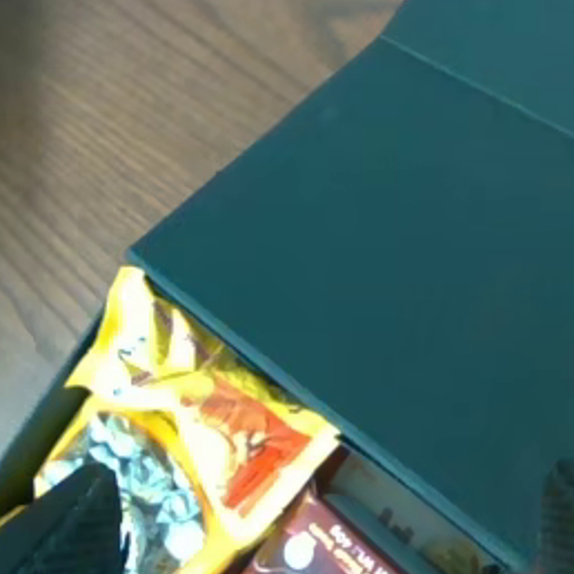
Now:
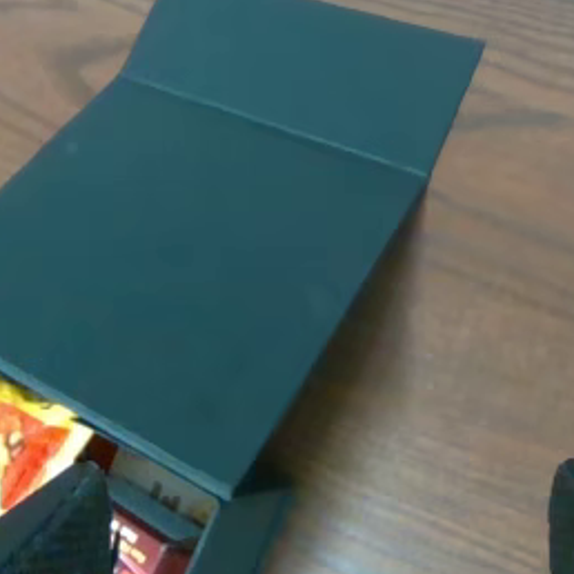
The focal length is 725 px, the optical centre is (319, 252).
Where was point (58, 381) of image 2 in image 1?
[321, 389]
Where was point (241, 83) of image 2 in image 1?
[525, 73]
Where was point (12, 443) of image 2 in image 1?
[253, 443]
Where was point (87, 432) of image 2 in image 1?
[333, 445]
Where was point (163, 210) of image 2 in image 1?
[436, 207]
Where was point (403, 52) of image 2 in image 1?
out of view
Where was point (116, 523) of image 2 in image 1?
[361, 559]
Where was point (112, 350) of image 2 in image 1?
[383, 365]
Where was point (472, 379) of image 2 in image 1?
out of view
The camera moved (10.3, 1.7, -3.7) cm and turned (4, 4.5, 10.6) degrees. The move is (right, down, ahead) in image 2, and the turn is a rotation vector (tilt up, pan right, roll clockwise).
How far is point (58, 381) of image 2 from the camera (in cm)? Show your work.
Match in image 1: (321, 389)
Lens distortion: small
With the camera's turn undone = (321, 389) rotated by (-4, -4.5, -10.6) degrees = (294, 445)
Shift in x = 294 - 58 = 236 px
Pixels from centre = 294 - 319 = -25 px
Depth = (focal length * move right - pixels from centre * move ahead) / shift = (725 * 10.3 - (-25) * (-3.7)) / 236 = (7467.5 - 92.5) / 236 = 7375 / 236 = 31.2 cm
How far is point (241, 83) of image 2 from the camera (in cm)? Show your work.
Match in image 1: (525, 73)
Lens distortion: small
With the camera's turn undone = (525, 73) rotated by (-4, -4.5, -10.6) degrees = (432, 100)
Shift in x = 432 - 241 = 191 px
Pixels from centre = 432 - 319 = 113 px
Depth = (focal length * move right - pixels from centre * move ahead) / shift = (725 * 10.3 - 113 * (-3.7)) / 191 = (7467.5 - (-418.1)) / 191 = 7885.6 / 191 = 41.3 cm
